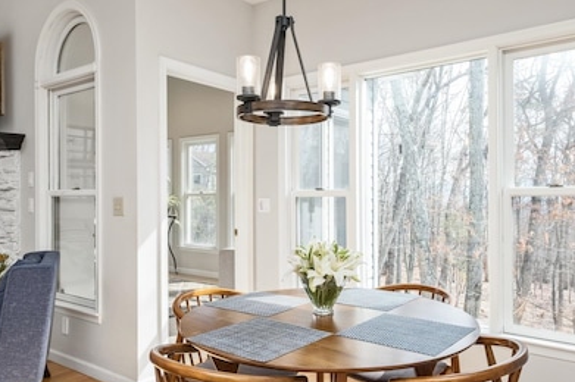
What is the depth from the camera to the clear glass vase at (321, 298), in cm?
201.8
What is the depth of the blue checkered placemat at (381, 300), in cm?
235.5
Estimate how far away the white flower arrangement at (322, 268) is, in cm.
197.6
